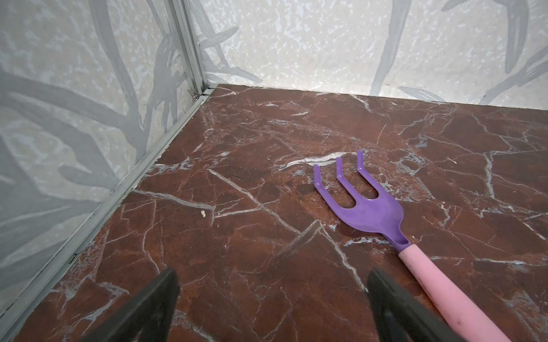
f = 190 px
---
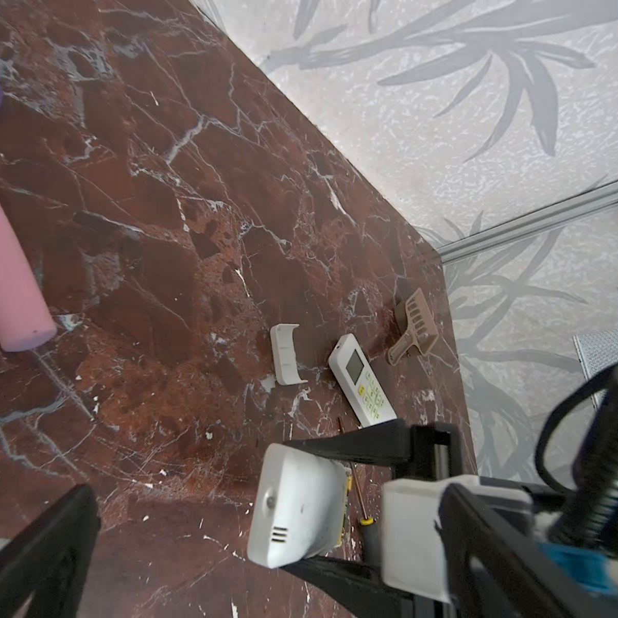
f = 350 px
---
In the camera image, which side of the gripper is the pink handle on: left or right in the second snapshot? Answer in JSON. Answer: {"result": "left"}
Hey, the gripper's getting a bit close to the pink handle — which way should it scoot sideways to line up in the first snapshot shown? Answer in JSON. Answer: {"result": "right"}
